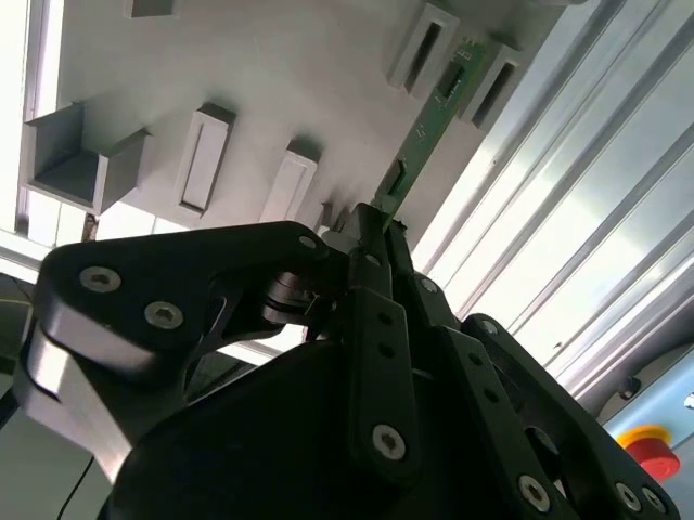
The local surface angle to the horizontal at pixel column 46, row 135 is 86 deg.
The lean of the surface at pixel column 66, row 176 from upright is 6 deg.
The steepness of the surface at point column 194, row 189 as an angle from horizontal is 4 deg.
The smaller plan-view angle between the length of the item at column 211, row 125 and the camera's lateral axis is 66 deg.
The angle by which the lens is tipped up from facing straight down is 32 deg.
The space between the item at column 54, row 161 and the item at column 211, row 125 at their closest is 2.0cm.
